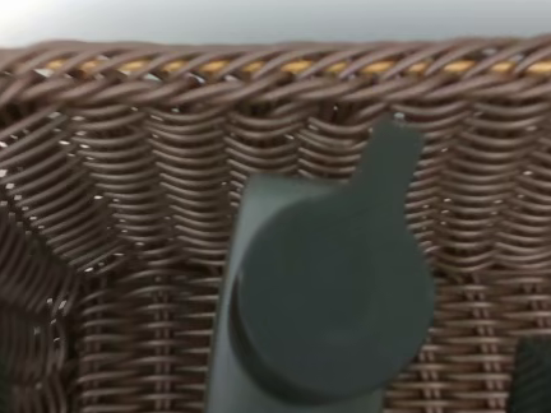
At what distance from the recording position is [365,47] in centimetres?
20.1

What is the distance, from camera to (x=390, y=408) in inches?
10.50

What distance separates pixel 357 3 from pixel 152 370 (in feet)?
0.498

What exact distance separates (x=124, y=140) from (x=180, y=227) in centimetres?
5.1

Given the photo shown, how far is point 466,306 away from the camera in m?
0.273

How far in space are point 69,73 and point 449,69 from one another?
0.097 m

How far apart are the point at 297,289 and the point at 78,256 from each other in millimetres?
149

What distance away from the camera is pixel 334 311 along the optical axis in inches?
5.30

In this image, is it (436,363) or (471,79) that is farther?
(436,363)

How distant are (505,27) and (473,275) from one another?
0.098m

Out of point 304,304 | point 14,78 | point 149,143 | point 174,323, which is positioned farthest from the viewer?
point 174,323

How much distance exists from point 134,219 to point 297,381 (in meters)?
0.139

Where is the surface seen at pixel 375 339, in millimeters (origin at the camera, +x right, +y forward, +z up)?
(17, 134, -22)

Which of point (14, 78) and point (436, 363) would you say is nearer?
point (14, 78)

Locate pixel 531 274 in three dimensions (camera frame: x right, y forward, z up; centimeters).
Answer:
(8.8, 27.7, -2.3)

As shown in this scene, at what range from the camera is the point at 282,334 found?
0.439ft

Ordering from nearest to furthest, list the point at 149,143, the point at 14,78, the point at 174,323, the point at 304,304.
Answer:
the point at 304,304, the point at 14,78, the point at 149,143, the point at 174,323

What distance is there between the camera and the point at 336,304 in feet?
0.442

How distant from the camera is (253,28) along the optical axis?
297mm

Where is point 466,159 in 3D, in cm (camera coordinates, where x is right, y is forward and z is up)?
(5.5, 23.0, 1.4)

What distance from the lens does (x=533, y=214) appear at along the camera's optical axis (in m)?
0.253

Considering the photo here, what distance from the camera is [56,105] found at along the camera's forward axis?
20.1 cm

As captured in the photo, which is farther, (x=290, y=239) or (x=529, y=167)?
(x=529, y=167)
